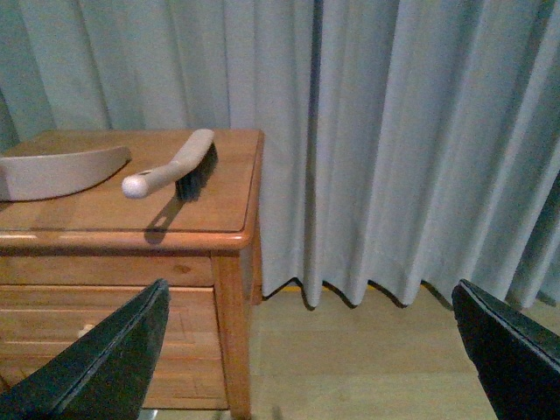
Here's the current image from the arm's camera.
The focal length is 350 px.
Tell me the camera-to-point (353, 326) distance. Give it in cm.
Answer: 95.0 cm.
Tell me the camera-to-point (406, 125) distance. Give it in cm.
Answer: 76.1 cm.
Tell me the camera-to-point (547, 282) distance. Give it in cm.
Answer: 100.9 cm.
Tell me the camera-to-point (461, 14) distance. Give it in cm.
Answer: 64.6 cm.
